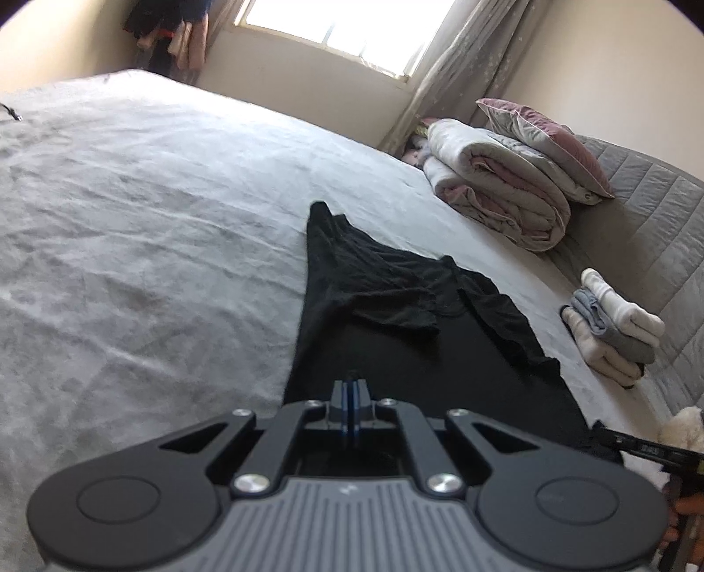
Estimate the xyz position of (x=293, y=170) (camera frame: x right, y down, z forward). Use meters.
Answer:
(-0.095, -0.248, 0.543)

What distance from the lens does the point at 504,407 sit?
0.255 meters

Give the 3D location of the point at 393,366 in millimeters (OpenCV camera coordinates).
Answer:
(34, 41, 238)

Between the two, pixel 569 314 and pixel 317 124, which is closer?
pixel 569 314

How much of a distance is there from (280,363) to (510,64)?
8.958 ft

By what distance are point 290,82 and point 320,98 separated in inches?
9.99

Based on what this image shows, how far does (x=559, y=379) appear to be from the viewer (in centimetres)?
33.6

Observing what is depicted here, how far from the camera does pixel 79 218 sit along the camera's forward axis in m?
0.206

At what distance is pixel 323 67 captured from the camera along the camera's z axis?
183.0cm

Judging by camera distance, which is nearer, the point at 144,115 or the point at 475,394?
the point at 475,394

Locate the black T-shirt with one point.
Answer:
(396, 335)

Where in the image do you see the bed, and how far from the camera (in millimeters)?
[131, 198], 264 millimeters

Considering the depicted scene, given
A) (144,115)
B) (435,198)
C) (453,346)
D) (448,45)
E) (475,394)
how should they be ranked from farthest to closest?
(448,45) > (435,198) > (144,115) > (453,346) > (475,394)

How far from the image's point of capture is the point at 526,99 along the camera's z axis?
1639 mm

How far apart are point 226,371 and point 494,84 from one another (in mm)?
2659

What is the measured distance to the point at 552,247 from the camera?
95.5cm

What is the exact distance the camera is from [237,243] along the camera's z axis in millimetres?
282

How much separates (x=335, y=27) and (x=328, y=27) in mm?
59

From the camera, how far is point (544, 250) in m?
0.971
